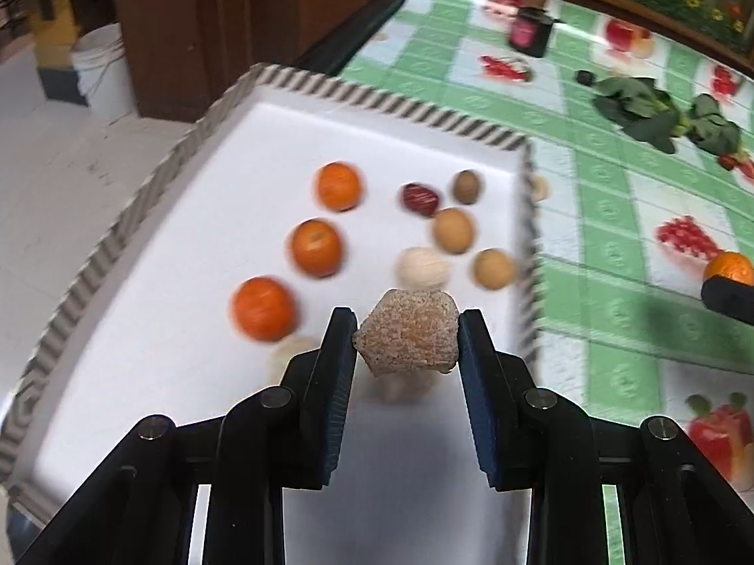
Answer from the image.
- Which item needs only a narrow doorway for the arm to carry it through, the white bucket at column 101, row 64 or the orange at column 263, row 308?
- The orange.
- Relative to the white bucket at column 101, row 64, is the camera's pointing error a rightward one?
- Yes.
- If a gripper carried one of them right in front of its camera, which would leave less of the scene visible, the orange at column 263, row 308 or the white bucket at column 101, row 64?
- The white bucket.
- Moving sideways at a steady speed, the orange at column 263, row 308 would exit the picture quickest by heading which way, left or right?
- Left.
